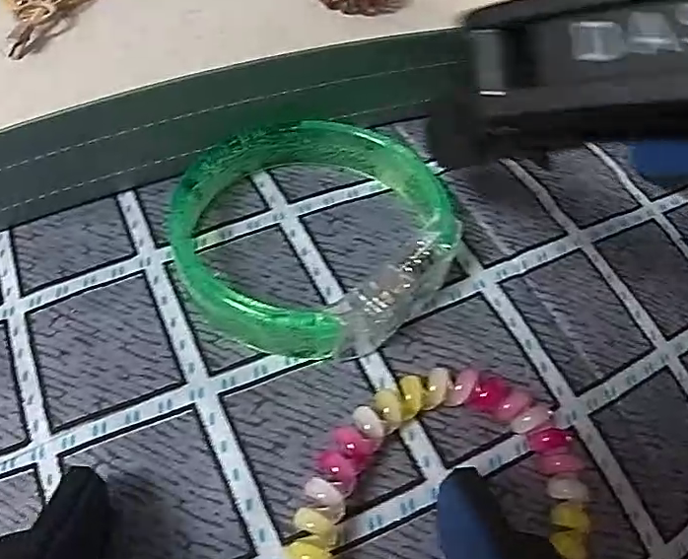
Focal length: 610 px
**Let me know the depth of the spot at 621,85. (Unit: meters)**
~0.084 meters.

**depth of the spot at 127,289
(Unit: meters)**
~0.148 meters.

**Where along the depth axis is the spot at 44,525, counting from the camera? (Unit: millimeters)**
~85 millimeters.

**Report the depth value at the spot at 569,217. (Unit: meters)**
~0.180 meters.

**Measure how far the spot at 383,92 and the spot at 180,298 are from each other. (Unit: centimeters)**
~9.0 centimeters.

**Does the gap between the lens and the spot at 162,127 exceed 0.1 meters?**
Yes.

